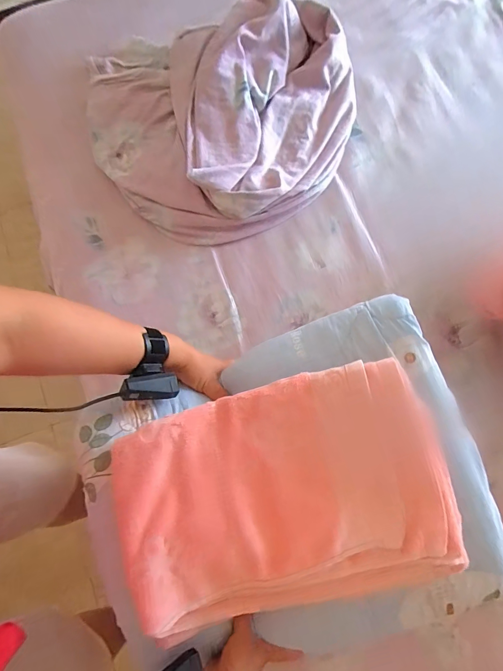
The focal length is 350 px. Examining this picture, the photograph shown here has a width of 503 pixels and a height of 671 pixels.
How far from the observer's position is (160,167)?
0.732m

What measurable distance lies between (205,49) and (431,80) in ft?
1.638

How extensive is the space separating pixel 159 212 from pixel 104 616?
88.0 cm

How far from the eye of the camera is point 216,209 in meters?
0.711

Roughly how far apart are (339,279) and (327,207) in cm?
15.1

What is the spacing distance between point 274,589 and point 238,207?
61.7 centimetres

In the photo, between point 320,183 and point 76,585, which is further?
point 76,585

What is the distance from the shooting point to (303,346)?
48.4 centimetres

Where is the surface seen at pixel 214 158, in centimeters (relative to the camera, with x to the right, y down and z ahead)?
(-6.5, -32.3, 70.0)

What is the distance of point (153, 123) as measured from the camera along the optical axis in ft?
2.505

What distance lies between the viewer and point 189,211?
0.728 m

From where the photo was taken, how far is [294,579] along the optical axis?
1.207 ft

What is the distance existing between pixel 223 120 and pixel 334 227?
286 mm

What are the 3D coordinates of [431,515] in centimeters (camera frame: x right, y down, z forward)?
(19.0, 19.0, 34.3)

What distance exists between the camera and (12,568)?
3.198 ft

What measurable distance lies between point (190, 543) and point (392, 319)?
365mm

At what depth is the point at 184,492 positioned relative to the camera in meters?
0.410

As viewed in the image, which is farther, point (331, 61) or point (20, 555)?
point (20, 555)

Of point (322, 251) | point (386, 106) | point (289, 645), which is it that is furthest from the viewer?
point (386, 106)

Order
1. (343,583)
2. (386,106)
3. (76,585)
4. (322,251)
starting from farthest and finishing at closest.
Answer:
1. (76,585)
2. (386,106)
3. (322,251)
4. (343,583)

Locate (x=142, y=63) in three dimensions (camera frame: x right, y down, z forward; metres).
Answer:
(-0.222, -0.559, 0.815)

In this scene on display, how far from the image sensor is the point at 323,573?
1.183ft
